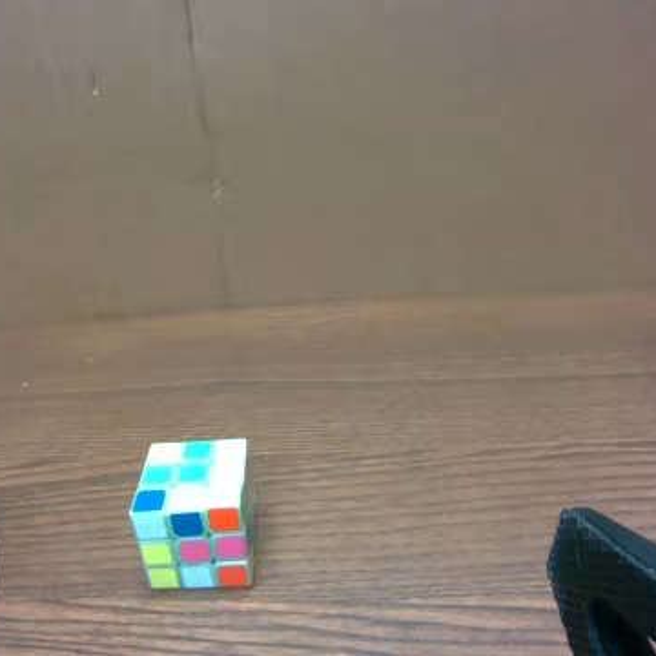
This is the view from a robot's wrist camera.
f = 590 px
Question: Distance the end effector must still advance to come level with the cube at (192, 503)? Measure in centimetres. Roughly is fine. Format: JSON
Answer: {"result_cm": 16}

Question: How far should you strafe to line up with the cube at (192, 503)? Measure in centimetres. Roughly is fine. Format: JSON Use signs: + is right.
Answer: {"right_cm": -4}

